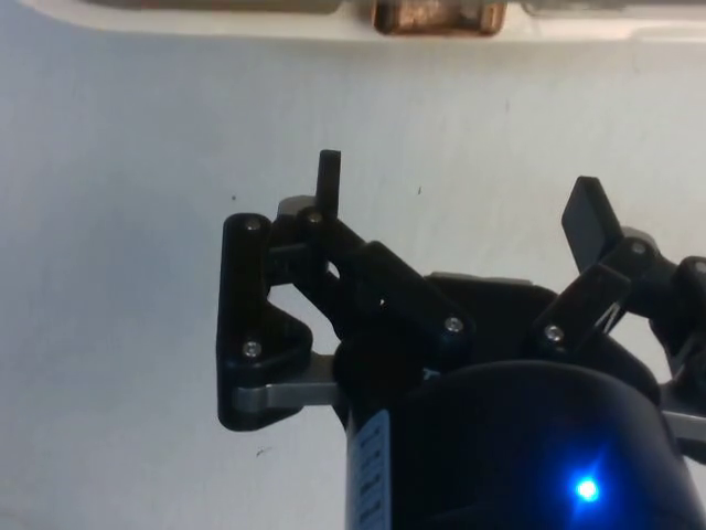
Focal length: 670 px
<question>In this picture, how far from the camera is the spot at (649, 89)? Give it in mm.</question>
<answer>395</answer>
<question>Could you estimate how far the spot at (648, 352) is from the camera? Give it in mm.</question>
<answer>490</answer>
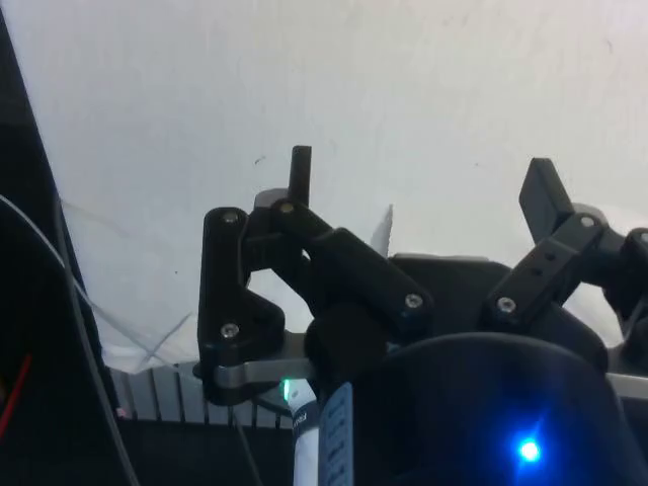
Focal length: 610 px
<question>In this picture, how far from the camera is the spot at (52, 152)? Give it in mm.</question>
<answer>645</answer>
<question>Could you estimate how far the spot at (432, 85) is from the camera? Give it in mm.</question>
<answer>573</answer>
